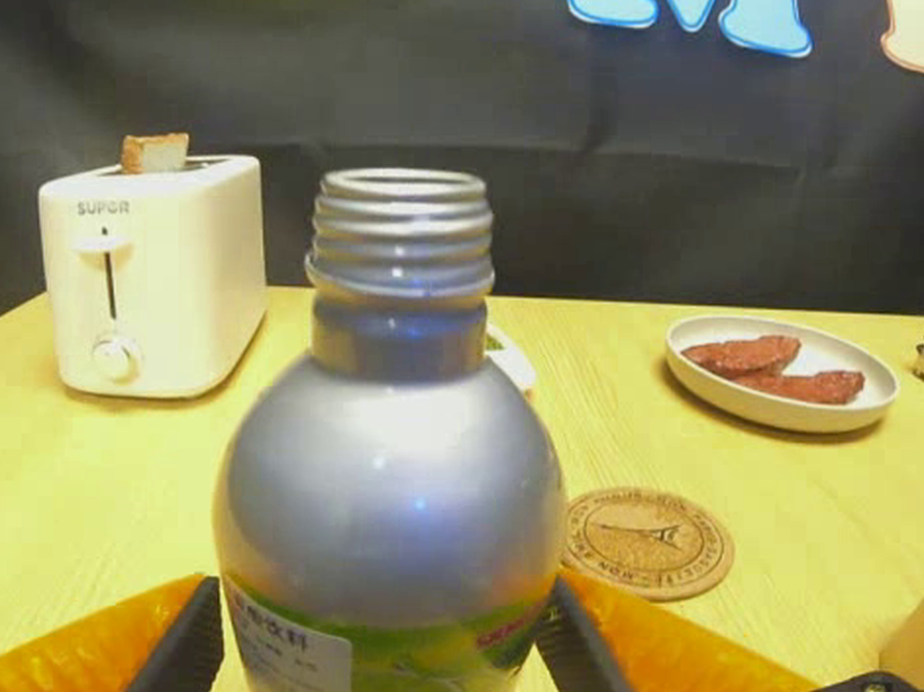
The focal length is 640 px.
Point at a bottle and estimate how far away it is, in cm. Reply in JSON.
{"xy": [389, 516], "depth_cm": 9.0}
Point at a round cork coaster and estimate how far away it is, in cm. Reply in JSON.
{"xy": [650, 540], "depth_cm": 27.6}
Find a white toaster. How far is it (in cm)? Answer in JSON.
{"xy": [154, 236], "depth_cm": 36.2}
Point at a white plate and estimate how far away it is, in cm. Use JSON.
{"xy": [832, 353], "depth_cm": 46.1}
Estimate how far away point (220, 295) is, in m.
0.414
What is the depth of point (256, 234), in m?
0.505
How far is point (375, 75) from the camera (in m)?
0.627
